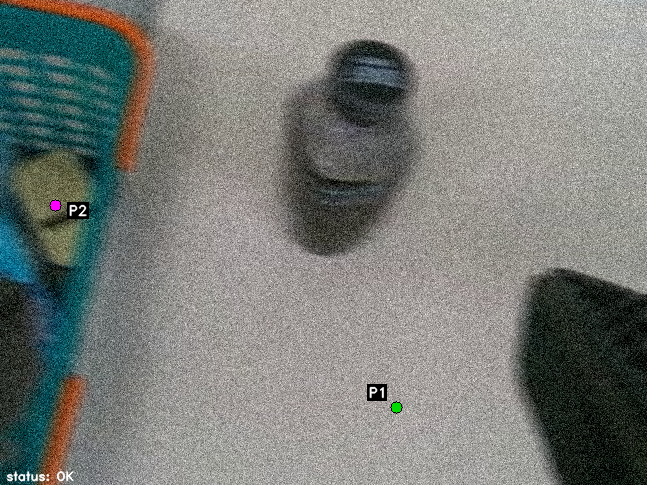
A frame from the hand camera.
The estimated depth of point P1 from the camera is 42 centimeters.
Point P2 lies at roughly 53 centimeters from the camera.
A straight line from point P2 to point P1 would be 31 centimeters long.
